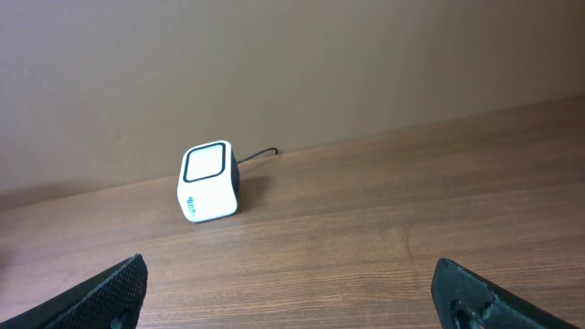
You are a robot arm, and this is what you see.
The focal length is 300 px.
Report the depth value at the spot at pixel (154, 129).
About 640 mm
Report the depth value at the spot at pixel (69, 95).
About 619 mm
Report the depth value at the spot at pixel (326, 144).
About 623 mm
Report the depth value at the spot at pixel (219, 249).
About 404 mm
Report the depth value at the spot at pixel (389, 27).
About 515 mm
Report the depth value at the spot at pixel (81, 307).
About 66 mm
